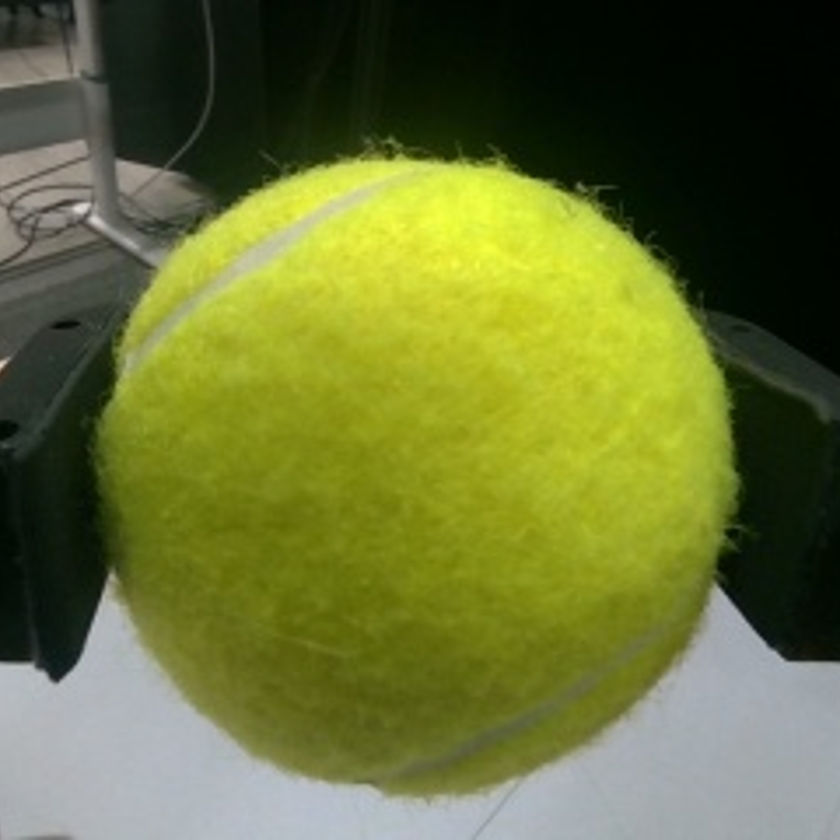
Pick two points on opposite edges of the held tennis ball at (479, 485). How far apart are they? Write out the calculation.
True span ≈ 7.0 cm
Opposite edges: (101, 410), (726, 535)
Apparent span = √((726 − 101)² + (535 − 410)²) = 637 px
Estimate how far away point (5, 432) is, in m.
0.080
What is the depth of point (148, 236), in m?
2.069
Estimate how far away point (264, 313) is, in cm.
7.3
